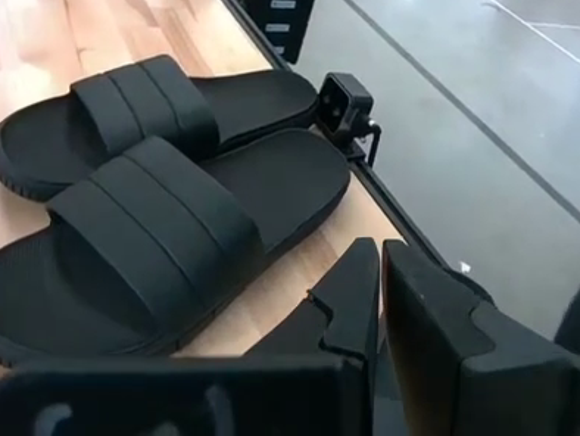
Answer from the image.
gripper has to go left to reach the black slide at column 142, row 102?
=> Yes.
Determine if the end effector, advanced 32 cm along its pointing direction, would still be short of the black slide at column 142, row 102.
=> No.
